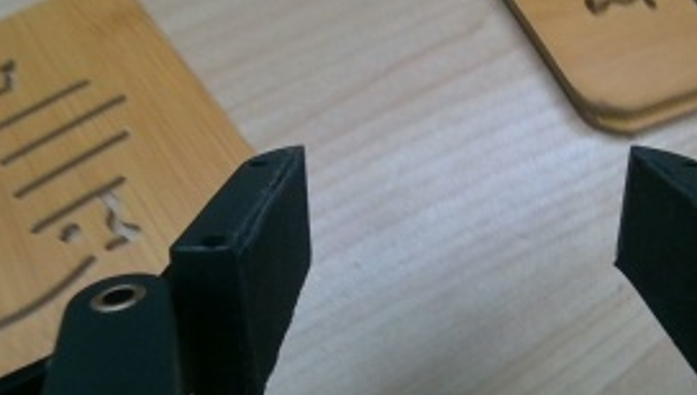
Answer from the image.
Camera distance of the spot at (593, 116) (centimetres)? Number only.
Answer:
16.4
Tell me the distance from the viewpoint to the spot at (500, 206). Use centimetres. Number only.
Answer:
15.6
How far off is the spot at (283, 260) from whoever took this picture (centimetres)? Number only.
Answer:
8.9
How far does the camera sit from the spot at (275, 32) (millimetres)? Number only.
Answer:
201
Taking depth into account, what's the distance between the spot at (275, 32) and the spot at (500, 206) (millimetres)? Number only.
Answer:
104
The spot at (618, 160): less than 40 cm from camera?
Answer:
Yes.
